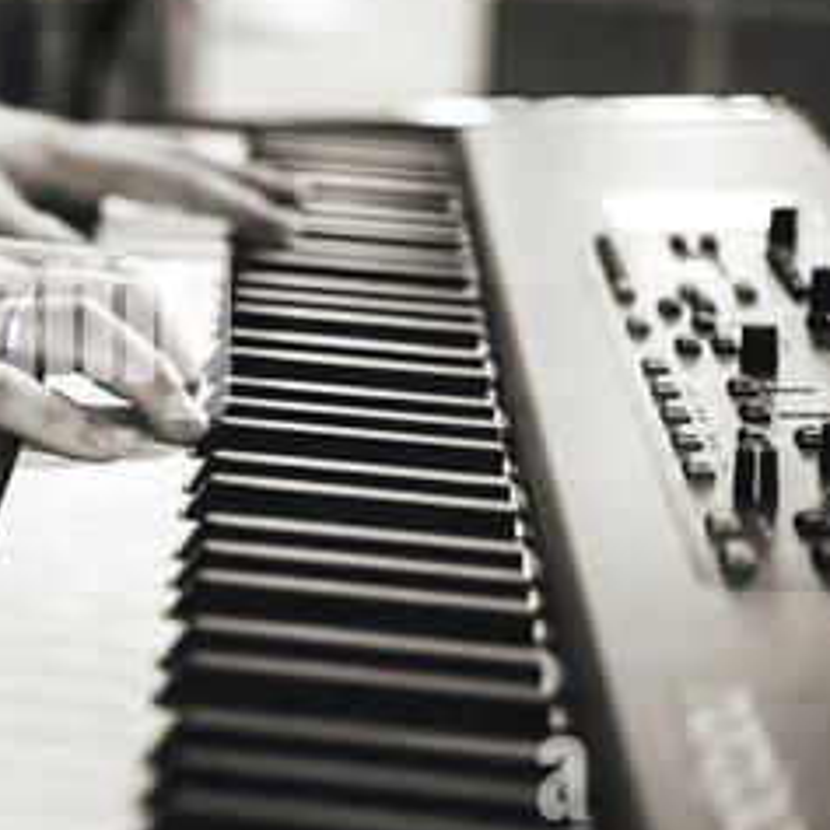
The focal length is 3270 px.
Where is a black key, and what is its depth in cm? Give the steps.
Position in the image: (358, 607)
Opposite edges: (180, 593), (537, 621)
Apparent size = sqrt((537 - 180)**2 + (621 - 593)**2) = 358 px
Actual size ~ 8.9 cm
Distance from the camera = focal length * actual size / apparent size = 3270 * 8.9 / 358 = 81.3 cm
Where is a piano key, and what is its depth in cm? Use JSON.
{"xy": [341, 828], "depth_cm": 73.0}
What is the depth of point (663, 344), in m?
0.933
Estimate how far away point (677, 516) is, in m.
0.837
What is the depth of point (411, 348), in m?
0.970
